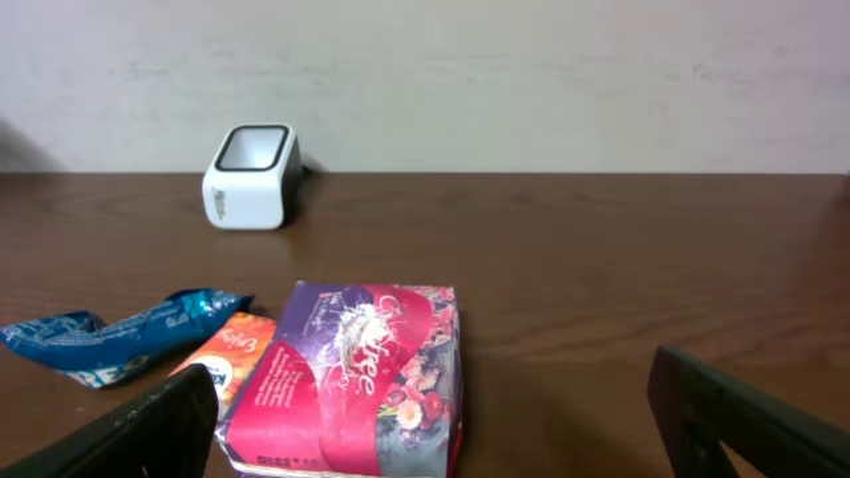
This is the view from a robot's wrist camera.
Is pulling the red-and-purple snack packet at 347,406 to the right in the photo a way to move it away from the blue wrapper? Yes
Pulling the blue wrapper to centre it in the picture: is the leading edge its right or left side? Right
